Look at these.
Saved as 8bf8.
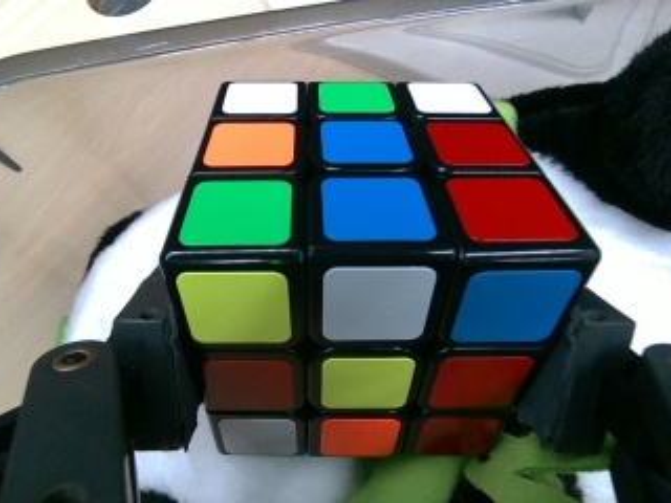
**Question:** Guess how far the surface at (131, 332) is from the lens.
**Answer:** Roughly 7.0 cm

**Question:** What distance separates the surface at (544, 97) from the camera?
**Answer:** Roughly 12.9 cm

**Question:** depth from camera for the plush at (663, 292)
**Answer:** Roughly 11.7 cm

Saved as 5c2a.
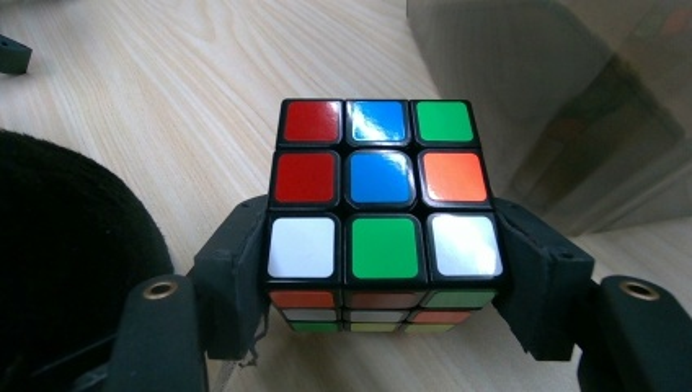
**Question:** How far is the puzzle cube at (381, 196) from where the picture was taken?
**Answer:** Roughly 7.6 cm

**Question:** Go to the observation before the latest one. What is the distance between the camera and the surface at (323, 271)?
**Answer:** Roughly 6.5 cm

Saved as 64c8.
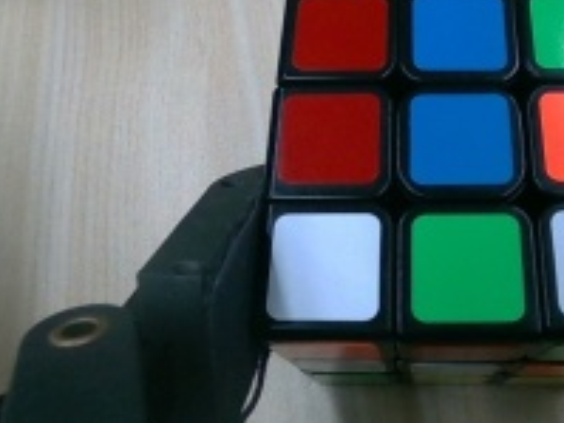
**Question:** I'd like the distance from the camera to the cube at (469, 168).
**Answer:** Roughly 7.2 cm

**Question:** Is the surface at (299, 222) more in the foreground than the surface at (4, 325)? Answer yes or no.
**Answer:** Yes

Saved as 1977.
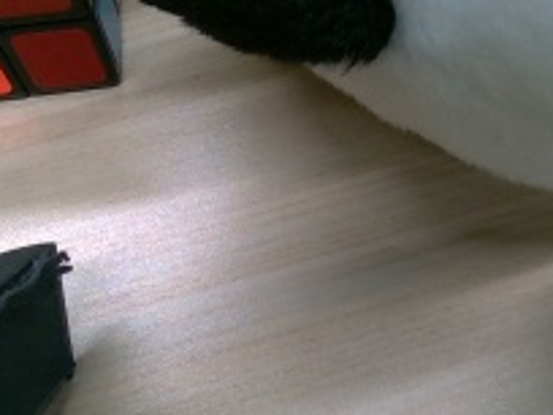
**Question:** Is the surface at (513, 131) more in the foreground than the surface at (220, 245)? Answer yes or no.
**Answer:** Yes

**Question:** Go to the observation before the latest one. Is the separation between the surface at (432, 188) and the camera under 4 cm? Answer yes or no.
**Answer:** No

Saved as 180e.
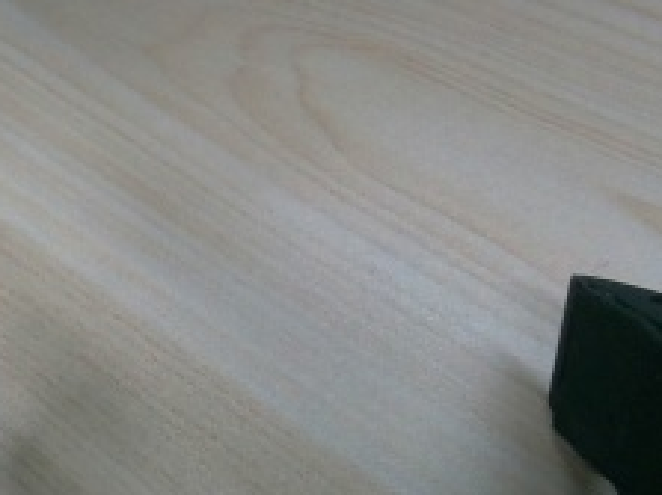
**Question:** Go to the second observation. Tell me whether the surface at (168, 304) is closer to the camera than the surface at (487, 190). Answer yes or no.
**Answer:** Yes

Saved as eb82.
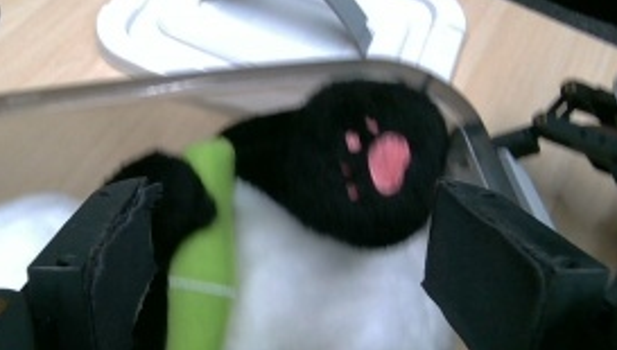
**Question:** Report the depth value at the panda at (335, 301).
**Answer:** Roughly 15.4 cm

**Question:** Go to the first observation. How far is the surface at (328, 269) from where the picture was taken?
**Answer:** Roughly 6.4 cm

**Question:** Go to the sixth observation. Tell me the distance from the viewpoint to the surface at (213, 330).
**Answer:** Roughly 13.0 cm

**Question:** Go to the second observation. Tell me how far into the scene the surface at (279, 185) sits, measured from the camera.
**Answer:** Roughly 7.9 cm

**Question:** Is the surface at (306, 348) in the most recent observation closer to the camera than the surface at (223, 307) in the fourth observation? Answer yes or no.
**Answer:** No

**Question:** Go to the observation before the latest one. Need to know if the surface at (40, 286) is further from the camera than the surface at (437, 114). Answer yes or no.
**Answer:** No

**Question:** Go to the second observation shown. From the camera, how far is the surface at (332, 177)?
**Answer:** Roughly 7.9 cm

